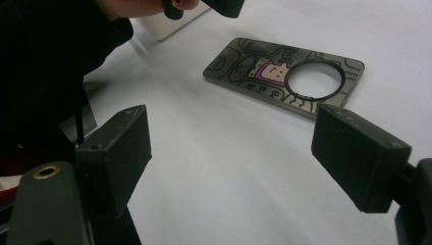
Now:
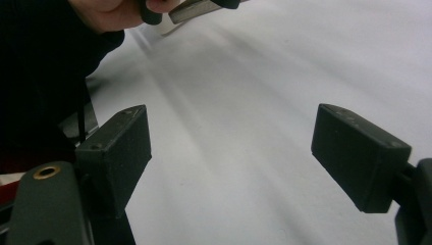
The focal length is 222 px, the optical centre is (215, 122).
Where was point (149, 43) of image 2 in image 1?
[145, 48]
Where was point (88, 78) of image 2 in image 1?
[85, 80]
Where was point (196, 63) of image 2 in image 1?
[192, 67]
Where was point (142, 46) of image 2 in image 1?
[138, 51]
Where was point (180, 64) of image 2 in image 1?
[177, 68]
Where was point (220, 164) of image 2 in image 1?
[217, 160]
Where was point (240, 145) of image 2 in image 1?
[236, 141]
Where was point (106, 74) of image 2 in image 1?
[104, 76]
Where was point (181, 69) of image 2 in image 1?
[178, 73]
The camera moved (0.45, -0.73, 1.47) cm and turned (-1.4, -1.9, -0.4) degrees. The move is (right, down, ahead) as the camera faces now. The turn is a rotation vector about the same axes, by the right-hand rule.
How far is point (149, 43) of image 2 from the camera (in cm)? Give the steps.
In image 1: (145, 48)
Lens distortion: small
Without the rotation = (145, 48) rotated by (1.4, 1.9, 0.4) degrees = (153, 42)
Shift in x = 153 - 149 = 4 px, too small to triangulate
Depth by eye ≈ 37.3 cm
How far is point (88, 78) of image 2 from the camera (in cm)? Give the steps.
In image 1: (85, 80)
Lens distortion: small
Without the rotation = (85, 80) rotated by (1.4, 1.9, 0.4) degrees = (94, 74)
Shift in x = 94 - 88 = 6 px, too small to triangulate
Depth by eye ≈ 38.4 cm
